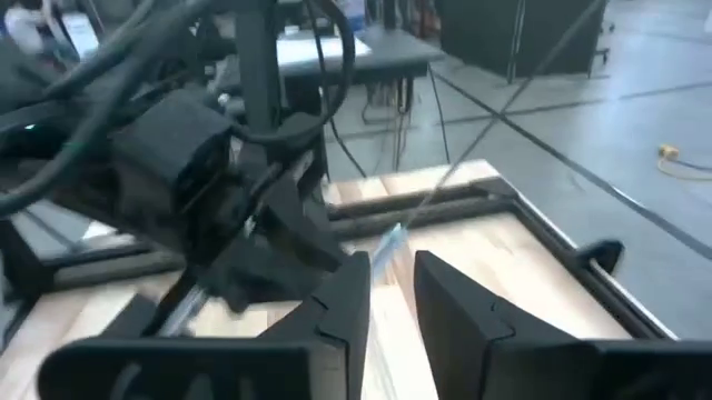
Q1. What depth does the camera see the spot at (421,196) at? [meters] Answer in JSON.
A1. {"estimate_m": 0.63}

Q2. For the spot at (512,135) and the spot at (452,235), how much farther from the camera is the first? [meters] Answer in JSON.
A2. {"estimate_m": 2.33}

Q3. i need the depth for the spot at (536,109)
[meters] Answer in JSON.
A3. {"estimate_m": 3.23}

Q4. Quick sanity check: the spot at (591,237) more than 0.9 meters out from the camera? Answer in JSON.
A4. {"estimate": true}

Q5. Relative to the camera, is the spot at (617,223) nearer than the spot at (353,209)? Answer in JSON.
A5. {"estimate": false}

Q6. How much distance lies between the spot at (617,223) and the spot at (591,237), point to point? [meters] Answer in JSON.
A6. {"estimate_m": 0.22}

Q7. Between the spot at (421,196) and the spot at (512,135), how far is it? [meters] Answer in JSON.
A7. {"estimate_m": 2.58}

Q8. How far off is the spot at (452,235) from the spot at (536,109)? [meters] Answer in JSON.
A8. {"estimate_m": 3.16}

